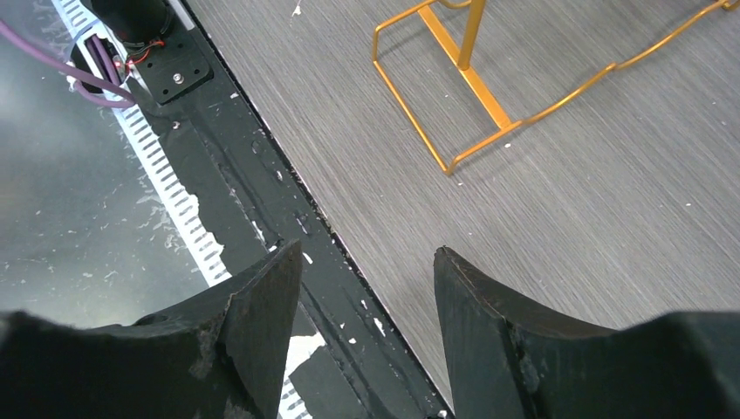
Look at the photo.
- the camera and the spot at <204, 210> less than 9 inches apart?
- No.
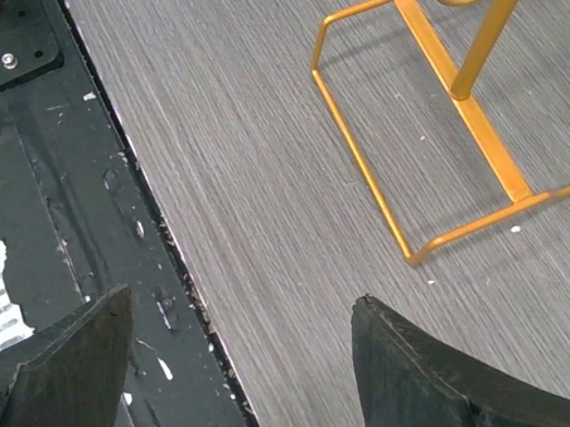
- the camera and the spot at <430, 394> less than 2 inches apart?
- No.
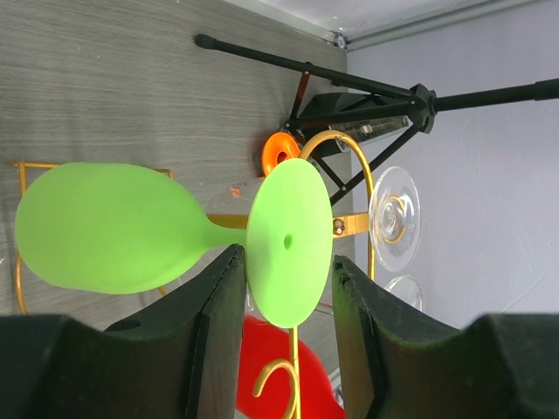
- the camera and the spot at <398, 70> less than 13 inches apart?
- No.
